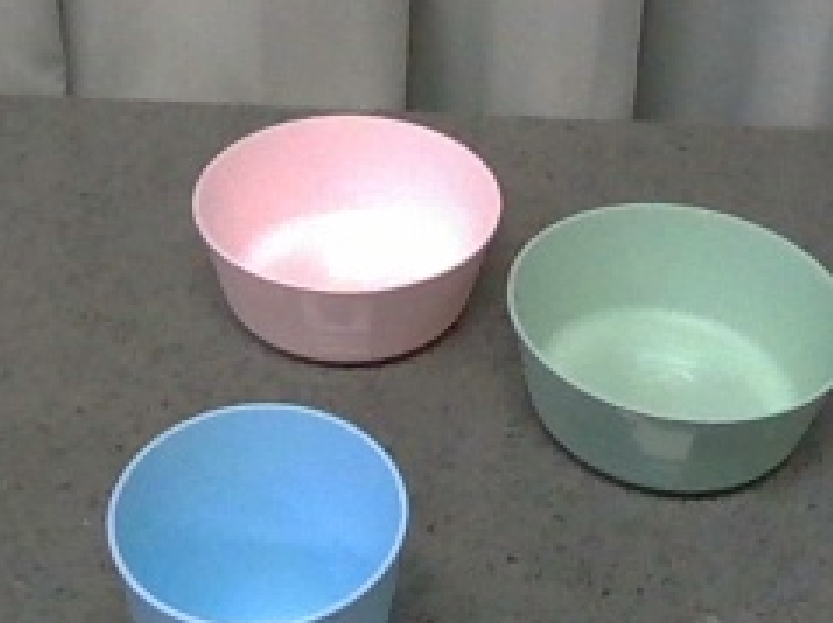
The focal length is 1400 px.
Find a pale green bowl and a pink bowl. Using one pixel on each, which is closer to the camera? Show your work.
Pale green bowl: pixel (684, 334), depth ≈ 54.0 cm
Pink bowl: pixel (341, 222), depth ≈ 60.5 cm
Compare the depths: 54.0 < 60.5
Closer: pale green bowl
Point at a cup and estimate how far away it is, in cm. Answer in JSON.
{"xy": [253, 519], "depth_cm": 40.9}
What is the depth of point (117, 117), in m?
0.696
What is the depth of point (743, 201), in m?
0.632
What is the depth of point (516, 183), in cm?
64.4
